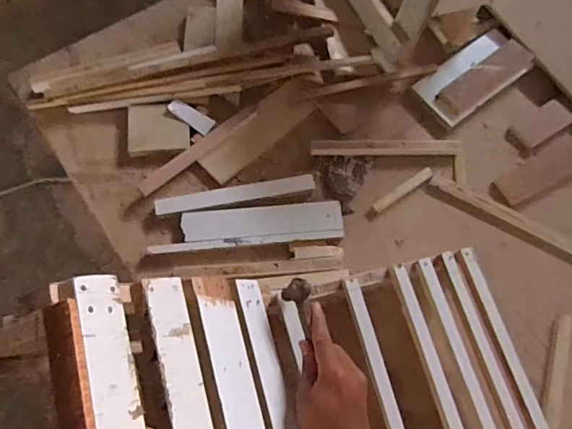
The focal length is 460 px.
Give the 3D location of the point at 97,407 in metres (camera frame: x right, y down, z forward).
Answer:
(-0.133, 0.135, 0.314)

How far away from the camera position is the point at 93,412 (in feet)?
1.020

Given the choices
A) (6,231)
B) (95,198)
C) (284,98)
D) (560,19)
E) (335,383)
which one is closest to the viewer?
(335,383)

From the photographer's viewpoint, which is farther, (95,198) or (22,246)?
(22,246)

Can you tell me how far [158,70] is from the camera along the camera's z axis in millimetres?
772

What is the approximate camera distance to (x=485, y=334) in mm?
618

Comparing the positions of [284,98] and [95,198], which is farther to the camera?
[284,98]

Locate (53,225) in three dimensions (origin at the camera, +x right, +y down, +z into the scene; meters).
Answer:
(-0.780, 0.038, 1.503)

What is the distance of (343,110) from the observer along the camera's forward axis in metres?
0.808

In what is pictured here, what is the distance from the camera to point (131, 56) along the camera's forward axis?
77.0 cm

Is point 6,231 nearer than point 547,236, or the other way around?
point 547,236

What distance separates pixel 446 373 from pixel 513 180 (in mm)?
374

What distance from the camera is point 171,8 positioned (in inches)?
34.83

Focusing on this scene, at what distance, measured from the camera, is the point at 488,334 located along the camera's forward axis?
2.026ft

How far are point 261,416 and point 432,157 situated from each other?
50.5 centimetres

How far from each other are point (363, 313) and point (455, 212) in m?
0.268

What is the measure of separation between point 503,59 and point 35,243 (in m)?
1.435

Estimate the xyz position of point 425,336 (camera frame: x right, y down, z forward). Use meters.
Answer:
(0.179, 0.157, 0.601)

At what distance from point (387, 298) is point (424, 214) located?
155 millimetres

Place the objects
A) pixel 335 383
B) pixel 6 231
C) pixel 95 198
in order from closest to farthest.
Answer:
pixel 335 383, pixel 95 198, pixel 6 231

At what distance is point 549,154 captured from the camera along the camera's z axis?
0.825 metres

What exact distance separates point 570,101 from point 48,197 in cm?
144.1

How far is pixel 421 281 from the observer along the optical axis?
0.642 metres
